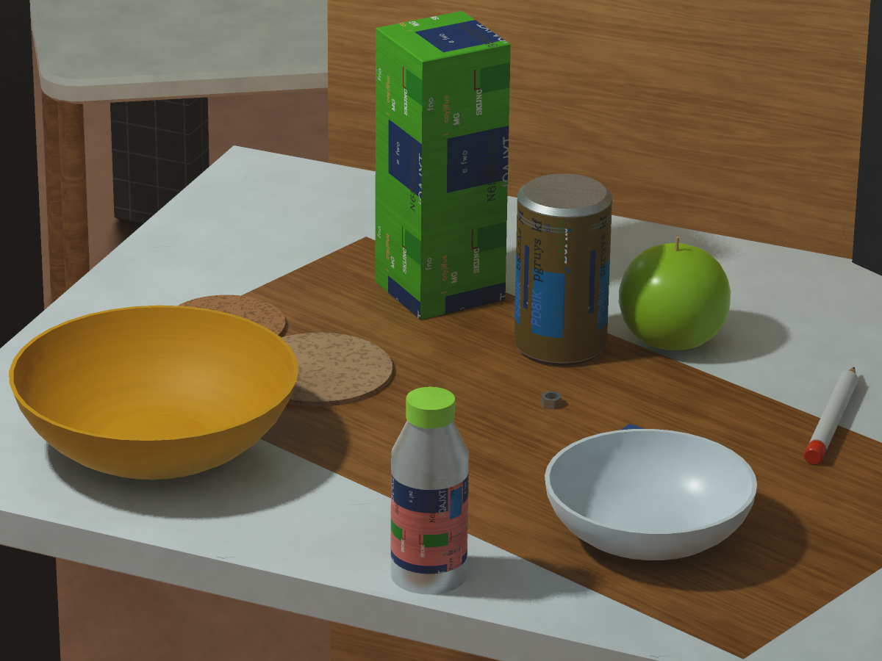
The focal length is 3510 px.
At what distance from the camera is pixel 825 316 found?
8.337ft

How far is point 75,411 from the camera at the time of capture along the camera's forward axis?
237.5 cm

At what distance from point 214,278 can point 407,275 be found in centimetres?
15.3

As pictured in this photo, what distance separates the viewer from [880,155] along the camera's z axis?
2.237 m

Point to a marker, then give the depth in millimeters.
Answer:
(830, 417), 2379 millimeters

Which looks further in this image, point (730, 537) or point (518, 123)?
point (518, 123)

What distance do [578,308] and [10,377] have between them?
0.403m

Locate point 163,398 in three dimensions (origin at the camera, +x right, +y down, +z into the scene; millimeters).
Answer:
(-190, 47, 2403)

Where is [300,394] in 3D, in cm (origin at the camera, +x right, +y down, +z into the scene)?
(-9.6, 4.4, 241.7)

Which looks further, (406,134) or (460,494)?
(406,134)

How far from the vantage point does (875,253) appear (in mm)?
2267

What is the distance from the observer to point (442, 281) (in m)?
2.523

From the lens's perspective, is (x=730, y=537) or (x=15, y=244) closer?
(x=730, y=537)

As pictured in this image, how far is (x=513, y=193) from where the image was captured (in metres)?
2.962

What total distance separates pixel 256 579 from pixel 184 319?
10.13 inches

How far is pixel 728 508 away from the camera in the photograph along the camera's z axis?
7.426 feet

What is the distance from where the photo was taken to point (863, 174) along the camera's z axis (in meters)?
2.253

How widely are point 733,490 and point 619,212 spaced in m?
0.692
